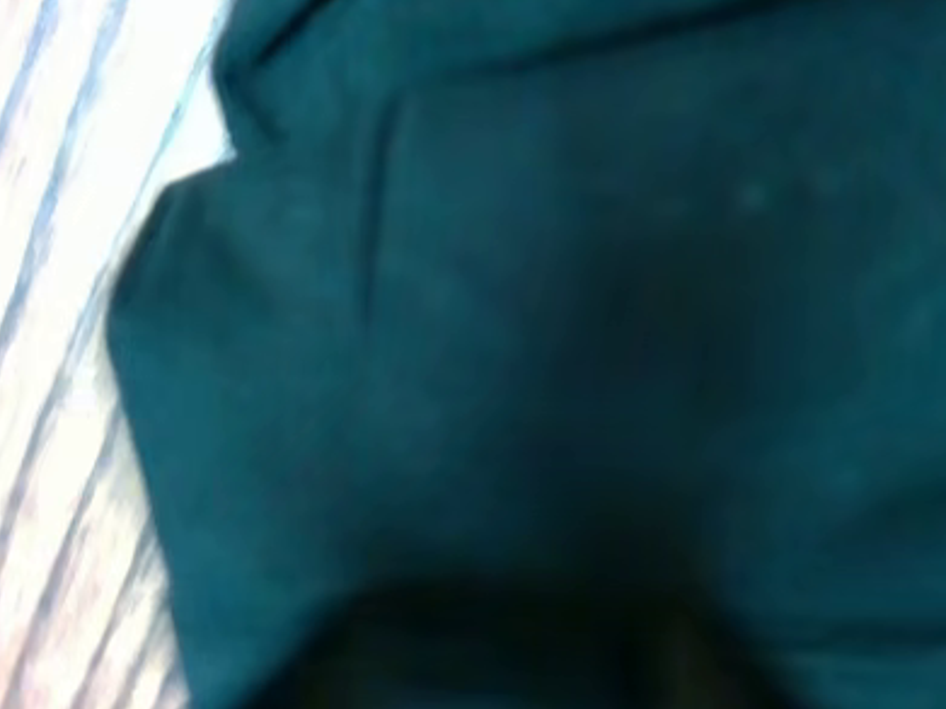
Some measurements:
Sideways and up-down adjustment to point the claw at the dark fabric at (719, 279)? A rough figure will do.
Right: 0.02 m, then up: 0.04 m
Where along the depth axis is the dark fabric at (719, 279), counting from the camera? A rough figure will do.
Approximately 0.09 m
